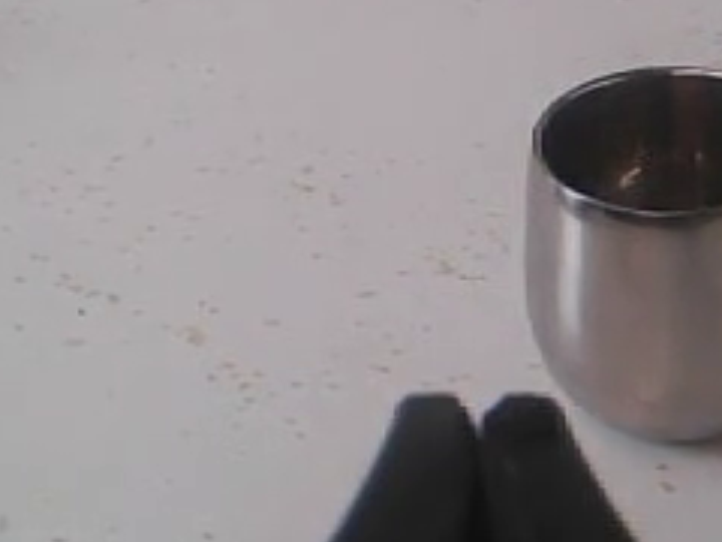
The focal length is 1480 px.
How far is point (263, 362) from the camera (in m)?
0.407
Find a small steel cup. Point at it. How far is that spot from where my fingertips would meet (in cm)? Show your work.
Where the fingertips would meet: at (477, 503), depth ≈ 12.0 cm
Small steel cup: at (672, 176), depth ≈ 39.1 cm
Ahead = object depth − fingertip depth = 39.1 − 12.0 = 27.1 cm
Right of the fingertips ≈ 5.5 cm
Down from the fingertips ≈ -1.4 cm
Straight-line distance = √(ahead² + right² + down²) = √(27.1² + 5.5² + (-1.4)²) = 27.7 cm
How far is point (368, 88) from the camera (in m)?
0.538
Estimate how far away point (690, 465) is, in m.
0.362
